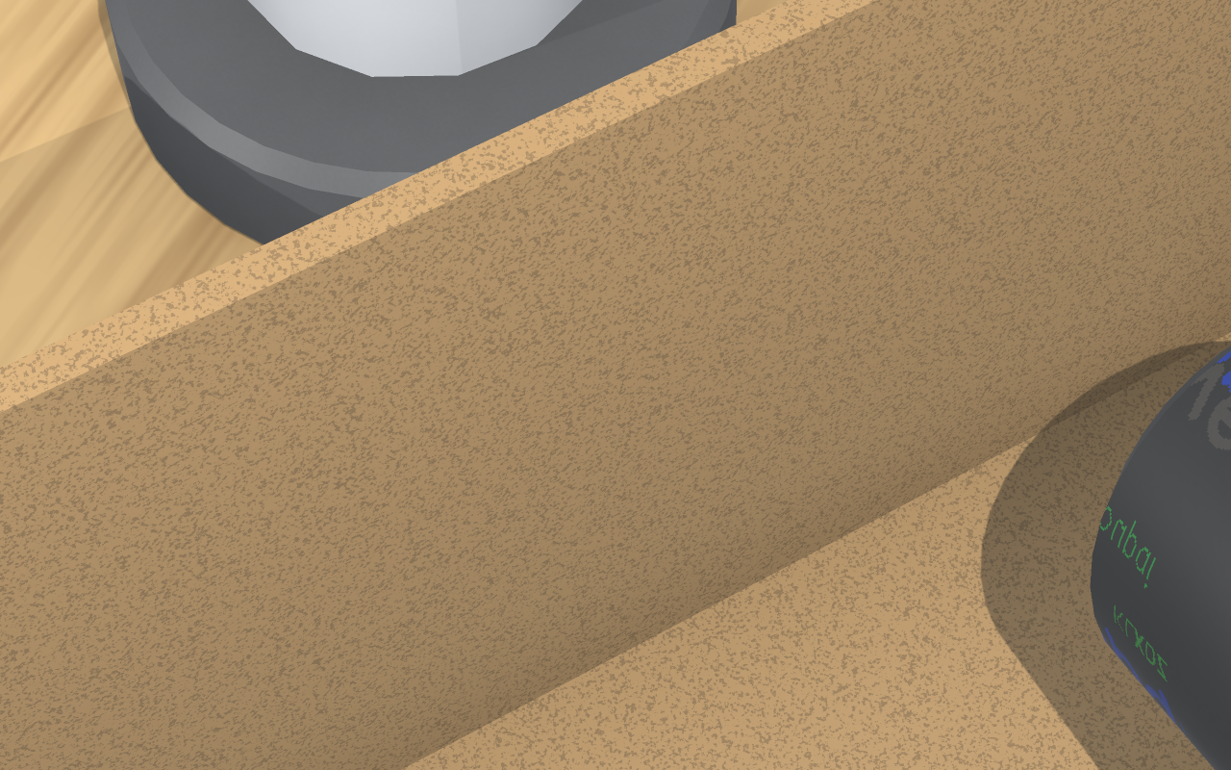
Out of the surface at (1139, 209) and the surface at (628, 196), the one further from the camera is the surface at (1139, 209).
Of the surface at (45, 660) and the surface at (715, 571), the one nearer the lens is the surface at (45, 660).
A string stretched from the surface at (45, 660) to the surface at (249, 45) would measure 196 millimetres.
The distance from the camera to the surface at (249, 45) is 635 millimetres.
